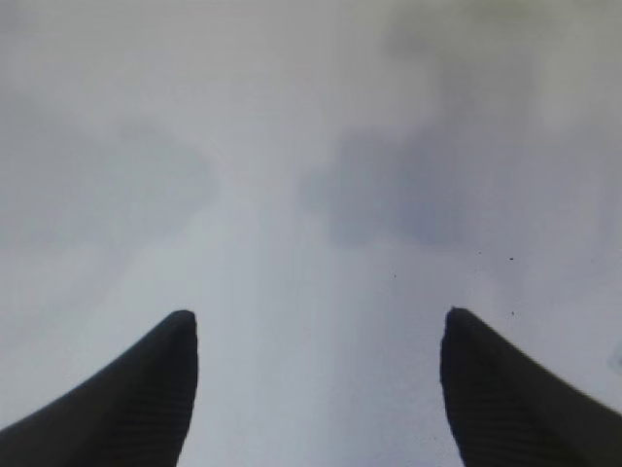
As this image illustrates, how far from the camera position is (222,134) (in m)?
0.279

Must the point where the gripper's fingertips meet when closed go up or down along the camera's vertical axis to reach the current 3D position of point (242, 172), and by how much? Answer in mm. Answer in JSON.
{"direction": "up", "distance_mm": 58}

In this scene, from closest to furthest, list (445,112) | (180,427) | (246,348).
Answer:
(180,427) → (246,348) → (445,112)

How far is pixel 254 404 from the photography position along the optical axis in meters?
0.268

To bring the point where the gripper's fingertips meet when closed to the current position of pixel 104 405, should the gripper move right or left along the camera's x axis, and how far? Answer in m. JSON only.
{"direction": "left", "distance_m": 0.035}

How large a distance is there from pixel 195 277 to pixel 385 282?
10.9cm

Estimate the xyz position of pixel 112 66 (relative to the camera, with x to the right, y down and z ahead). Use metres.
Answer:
(-0.114, -0.086, 0.275)

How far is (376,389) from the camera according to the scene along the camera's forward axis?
27.5cm

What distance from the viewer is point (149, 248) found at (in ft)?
0.884

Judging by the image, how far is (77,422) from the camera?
0.072 metres

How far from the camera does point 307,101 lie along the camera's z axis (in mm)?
286

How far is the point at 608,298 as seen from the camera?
0.294 m

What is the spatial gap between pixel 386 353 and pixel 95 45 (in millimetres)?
243

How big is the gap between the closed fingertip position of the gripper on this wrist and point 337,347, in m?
0.161

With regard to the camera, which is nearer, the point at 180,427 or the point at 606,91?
the point at 180,427

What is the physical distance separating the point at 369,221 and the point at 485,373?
0.193m

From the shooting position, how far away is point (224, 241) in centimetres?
27.4

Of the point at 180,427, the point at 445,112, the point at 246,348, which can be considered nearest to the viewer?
the point at 180,427

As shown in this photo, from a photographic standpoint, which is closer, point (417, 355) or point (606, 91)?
point (417, 355)

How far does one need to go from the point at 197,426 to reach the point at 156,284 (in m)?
0.081

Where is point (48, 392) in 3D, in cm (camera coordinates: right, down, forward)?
(-14.1, 9.4, 25.8)

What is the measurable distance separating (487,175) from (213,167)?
0.541ft

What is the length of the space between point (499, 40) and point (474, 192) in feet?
0.319

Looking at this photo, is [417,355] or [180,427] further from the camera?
[417,355]

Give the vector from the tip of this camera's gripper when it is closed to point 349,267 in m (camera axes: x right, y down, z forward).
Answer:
(0.020, -0.003, 0.159)

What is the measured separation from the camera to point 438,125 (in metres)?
0.292

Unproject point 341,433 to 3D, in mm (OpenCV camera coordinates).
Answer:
(17, 122, 271)
